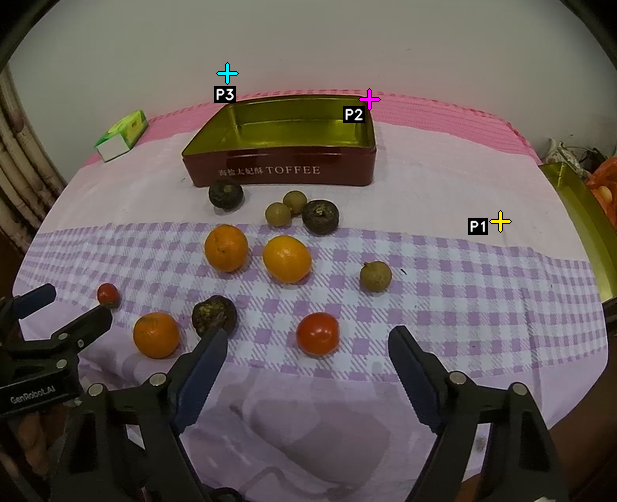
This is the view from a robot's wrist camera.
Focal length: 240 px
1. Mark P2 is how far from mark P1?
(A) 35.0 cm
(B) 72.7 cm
(A) 35.0 cm
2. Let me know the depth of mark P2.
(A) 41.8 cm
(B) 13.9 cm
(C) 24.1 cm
(A) 41.8 cm
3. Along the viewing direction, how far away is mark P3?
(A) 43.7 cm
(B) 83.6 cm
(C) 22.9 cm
(A) 43.7 cm
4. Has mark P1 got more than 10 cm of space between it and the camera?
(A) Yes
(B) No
(A) Yes
